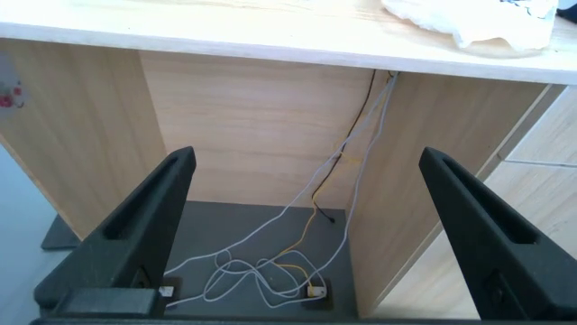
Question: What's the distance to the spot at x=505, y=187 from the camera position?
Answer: 49.8 cm

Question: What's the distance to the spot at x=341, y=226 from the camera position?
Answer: 127.5 cm

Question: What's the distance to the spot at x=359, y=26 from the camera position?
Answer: 39.6 cm

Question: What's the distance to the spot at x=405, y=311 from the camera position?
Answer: 93.1 cm

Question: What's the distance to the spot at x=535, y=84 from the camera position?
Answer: 40.8 cm

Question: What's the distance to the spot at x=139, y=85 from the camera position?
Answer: 87.5 cm

